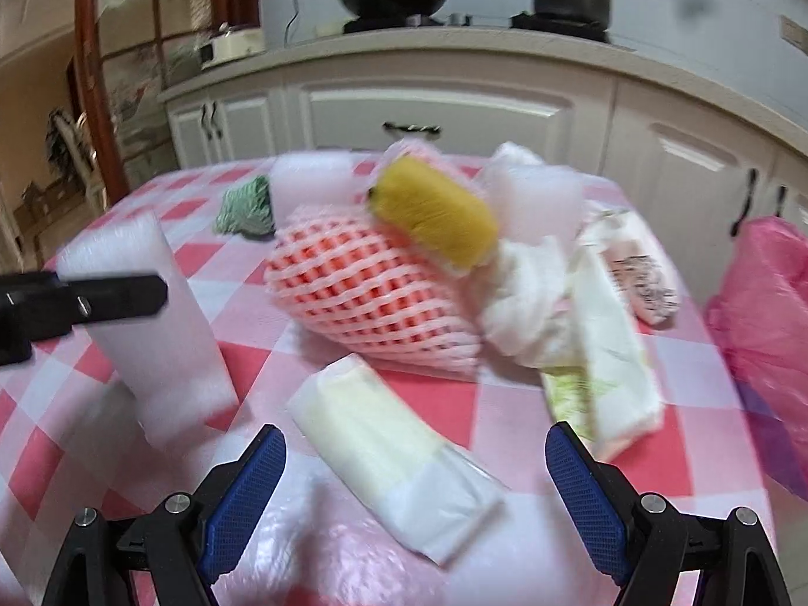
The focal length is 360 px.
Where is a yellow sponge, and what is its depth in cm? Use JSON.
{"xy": [411, 196], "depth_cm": 13.4}
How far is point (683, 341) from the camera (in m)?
0.196
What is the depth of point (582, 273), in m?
0.153
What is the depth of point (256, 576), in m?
0.108
